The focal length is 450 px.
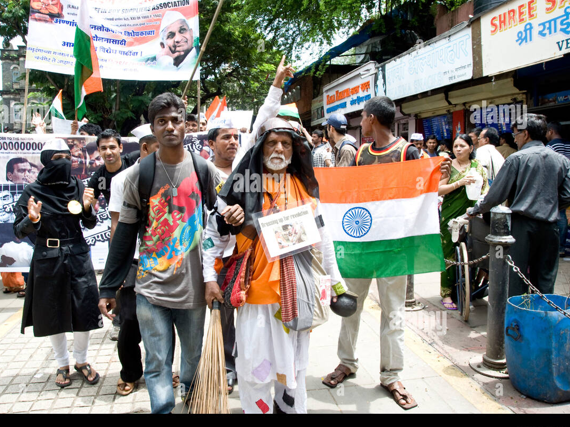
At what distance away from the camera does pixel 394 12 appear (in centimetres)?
1436

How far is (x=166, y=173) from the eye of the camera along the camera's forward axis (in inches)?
105

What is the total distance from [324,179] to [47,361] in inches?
117

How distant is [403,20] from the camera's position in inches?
557

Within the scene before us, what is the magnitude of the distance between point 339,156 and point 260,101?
70.7 ft

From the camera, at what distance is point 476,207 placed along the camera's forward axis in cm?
415

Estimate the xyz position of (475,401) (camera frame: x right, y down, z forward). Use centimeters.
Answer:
(132, 131, 322)

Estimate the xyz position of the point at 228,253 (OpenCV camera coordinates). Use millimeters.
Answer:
(-422, 296, 3349)

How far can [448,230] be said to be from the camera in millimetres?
5160

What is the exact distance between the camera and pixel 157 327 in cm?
263

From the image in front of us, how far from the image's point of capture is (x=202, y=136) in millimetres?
6555

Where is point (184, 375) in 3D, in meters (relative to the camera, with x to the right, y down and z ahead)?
(-0.65, 1.06, 2.91)

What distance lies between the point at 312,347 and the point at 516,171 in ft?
7.68

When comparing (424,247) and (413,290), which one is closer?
(424,247)

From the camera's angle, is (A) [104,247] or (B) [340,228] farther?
(A) [104,247]

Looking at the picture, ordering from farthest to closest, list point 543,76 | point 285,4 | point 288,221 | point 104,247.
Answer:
1. point 285,4
2. point 543,76
3. point 104,247
4. point 288,221

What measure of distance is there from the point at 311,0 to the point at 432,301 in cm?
1213

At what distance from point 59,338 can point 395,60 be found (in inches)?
363

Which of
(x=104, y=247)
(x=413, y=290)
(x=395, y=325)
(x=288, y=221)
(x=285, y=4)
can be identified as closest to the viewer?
(x=288, y=221)

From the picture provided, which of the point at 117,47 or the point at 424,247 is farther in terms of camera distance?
the point at 117,47

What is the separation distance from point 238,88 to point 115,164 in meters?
21.2

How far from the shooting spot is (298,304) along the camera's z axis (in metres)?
2.42

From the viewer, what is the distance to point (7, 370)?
3.81 m
